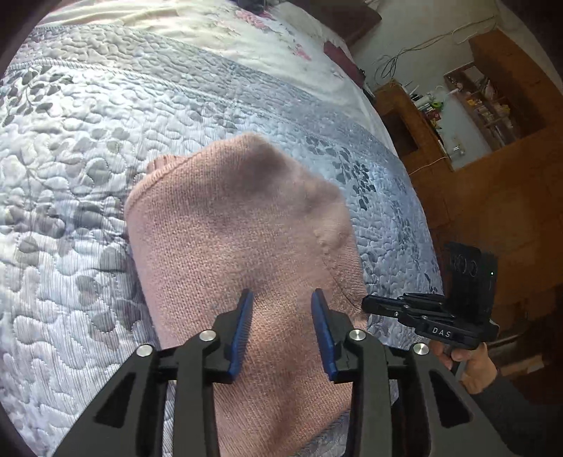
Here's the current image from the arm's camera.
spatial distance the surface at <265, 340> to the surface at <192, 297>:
51mm
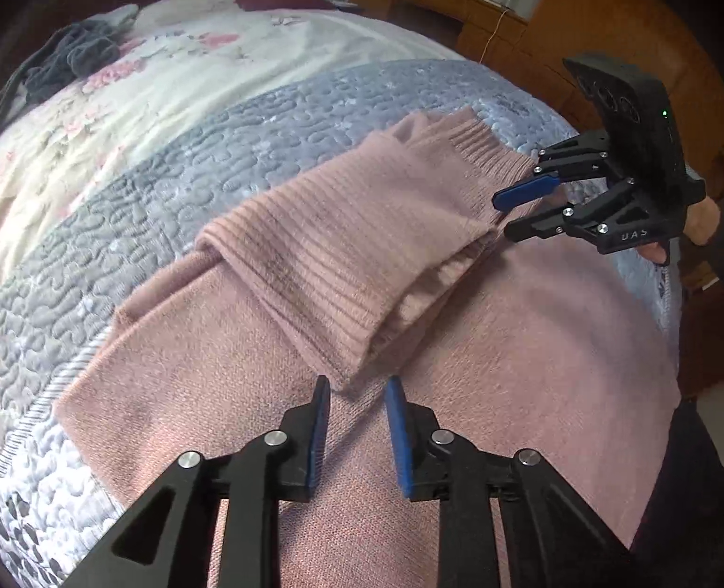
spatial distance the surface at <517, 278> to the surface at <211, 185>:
273mm
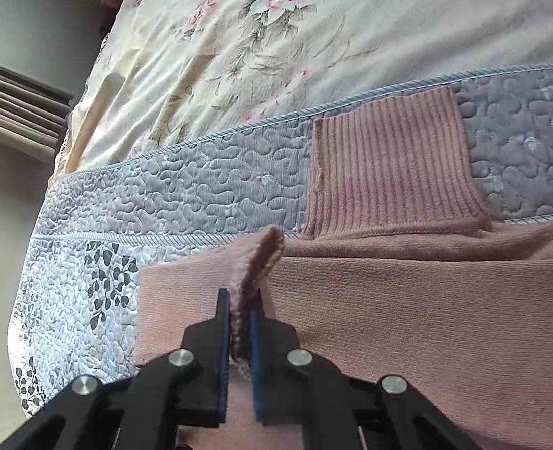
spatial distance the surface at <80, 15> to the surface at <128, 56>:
1159mm
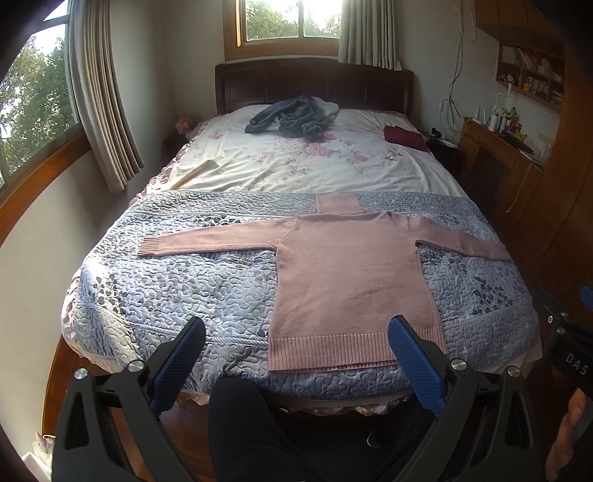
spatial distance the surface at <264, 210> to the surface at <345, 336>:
560mm
